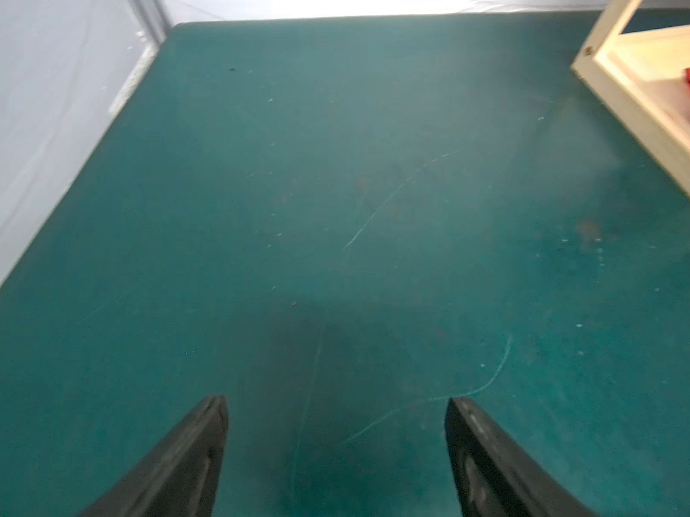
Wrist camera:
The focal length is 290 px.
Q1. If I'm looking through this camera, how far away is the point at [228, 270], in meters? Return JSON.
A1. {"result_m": 0.195}

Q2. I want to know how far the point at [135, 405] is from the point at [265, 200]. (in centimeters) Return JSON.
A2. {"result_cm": 14.4}

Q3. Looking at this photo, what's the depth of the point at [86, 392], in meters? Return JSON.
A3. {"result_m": 0.163}

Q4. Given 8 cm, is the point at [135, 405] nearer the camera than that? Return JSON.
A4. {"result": false}

